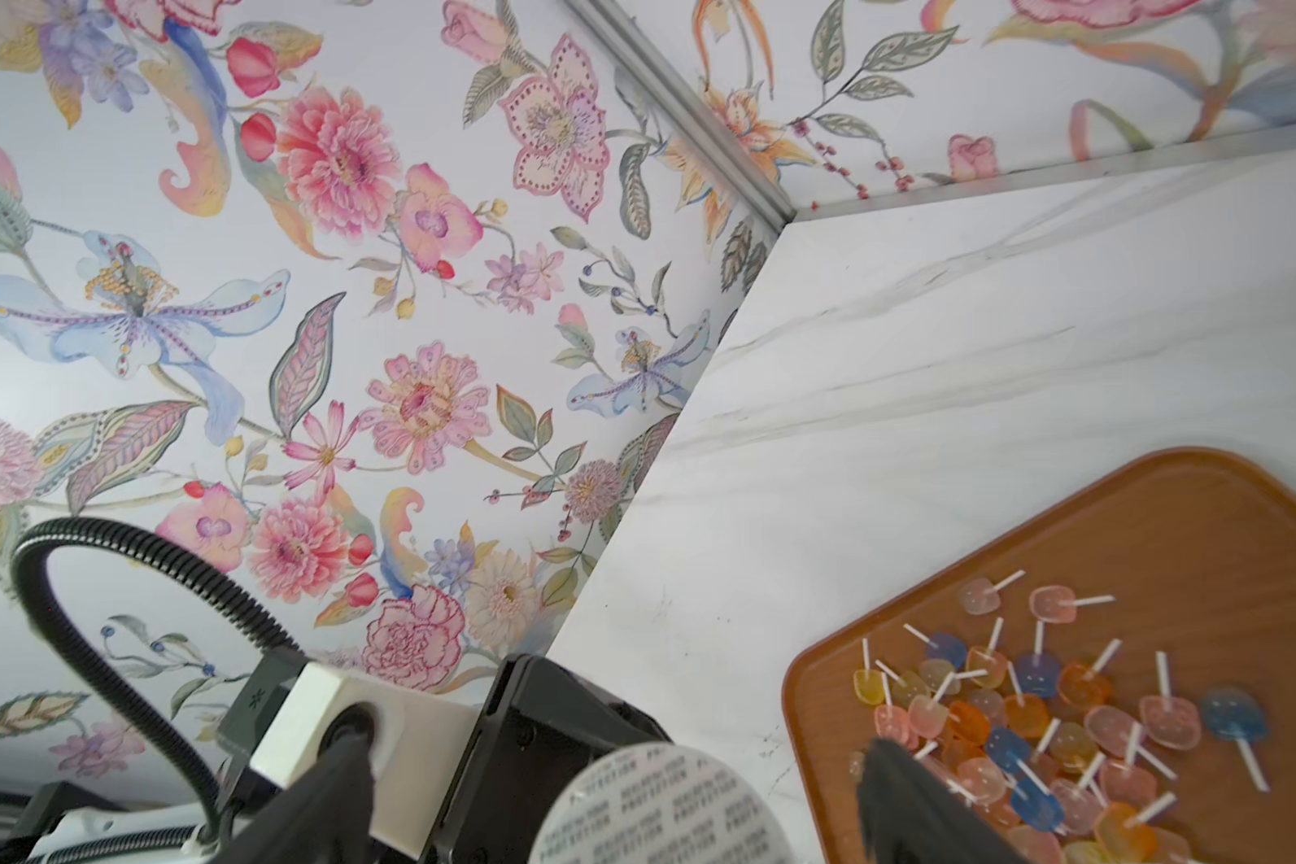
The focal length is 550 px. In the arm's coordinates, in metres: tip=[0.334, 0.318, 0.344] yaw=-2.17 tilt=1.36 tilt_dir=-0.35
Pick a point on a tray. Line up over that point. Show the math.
Tray: pixel (1254, 554)
Going straight down, the gripper lands at: (653, 790)
Gap right in the picture ≈ 0.121 m
Gap up in the picture ≈ 0.135 m
Picture right, in the arm's axes = (cos(yaw), sin(yaw)) = (cos(-2.17), sin(-2.17)) = (-0.564, -0.826)
Picture up, in the arm's axes = (-sin(yaw), cos(yaw)) = (0.826, -0.564)
Move = gap right × picture right + gap up × picture up = 0.121 × (-0.564, -0.826) + 0.135 × (0.826, -0.564) = (0.043, -0.176) m
Goal = tip + move = (0.334, 0.318) + (0.043, -0.176) = (0.377, 0.142) m
Length of the move = √(0.043² + (-0.176)²) = 0.181 m
Lined up before moving (within 0.02 m)? 0.181 ≥ 0.02, so no
